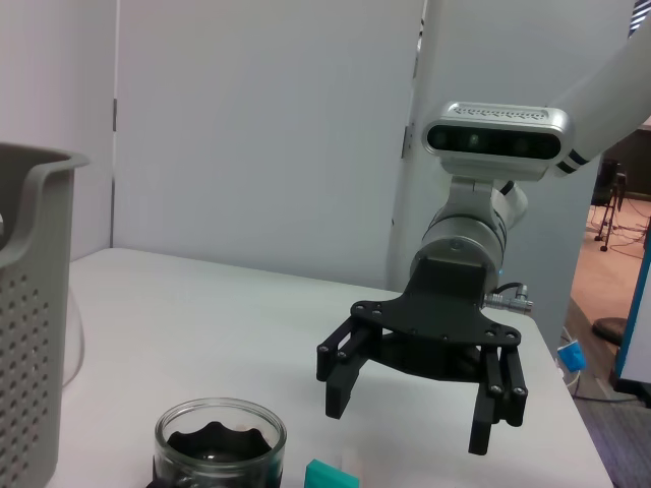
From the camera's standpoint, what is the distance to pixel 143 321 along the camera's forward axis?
25.11 inches

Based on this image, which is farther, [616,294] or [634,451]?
[616,294]

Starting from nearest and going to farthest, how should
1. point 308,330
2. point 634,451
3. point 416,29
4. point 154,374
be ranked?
point 154,374 → point 308,330 → point 416,29 → point 634,451

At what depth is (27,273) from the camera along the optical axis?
0.30m

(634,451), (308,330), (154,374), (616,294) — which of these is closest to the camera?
(154,374)

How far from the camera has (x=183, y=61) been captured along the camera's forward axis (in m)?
0.83

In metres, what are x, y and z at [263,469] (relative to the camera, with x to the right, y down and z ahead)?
(-0.031, 0.122, 0.343)

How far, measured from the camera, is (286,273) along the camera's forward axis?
0.90 m

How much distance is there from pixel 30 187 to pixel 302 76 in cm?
58.2

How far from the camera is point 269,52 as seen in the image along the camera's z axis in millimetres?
818

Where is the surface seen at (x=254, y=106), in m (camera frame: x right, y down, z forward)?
(-0.088, -0.192, 0.837)

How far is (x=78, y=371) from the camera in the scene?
0.52 m

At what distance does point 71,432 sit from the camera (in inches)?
16.90

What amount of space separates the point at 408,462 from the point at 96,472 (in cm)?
20.9

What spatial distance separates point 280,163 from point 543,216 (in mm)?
371

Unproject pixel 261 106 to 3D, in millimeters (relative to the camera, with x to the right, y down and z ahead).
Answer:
(-78, -192, 836)

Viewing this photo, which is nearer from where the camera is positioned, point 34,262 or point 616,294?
point 34,262

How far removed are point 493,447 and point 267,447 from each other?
0.19m

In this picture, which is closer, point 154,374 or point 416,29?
point 154,374

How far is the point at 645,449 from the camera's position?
2.06 m

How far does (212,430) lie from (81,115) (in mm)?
536

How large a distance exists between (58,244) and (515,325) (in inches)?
22.89

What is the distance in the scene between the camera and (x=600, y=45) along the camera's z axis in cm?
79.6
